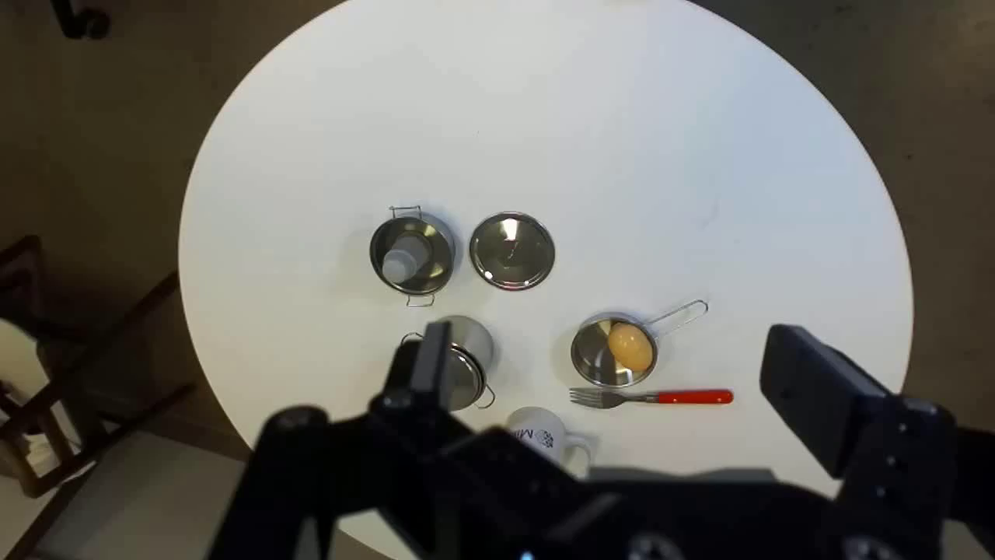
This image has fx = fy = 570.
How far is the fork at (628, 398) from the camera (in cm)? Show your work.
Actual span ≈ 19.8 cm
Endpoints: (570, 398), (732, 400)
Span in the image = sqrt((732 - 570)^2 + (400 - 398)^2) = 162 px
Depth = focal length * actual span / span in the image = 570 * 19.8 / 162 = 69.7 cm
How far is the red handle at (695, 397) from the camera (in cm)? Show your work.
Actual span ≈ 8.9 cm
Endpoints: (657, 397), (733, 397)
Span in the image = 733 - 657 = 76 px
Depth = focal length * actual span / span in the image = 570 * 8.9 / 76 = 66.8 cm
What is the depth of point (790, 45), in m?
1.237
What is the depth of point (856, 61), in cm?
122.3
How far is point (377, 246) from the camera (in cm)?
69.4
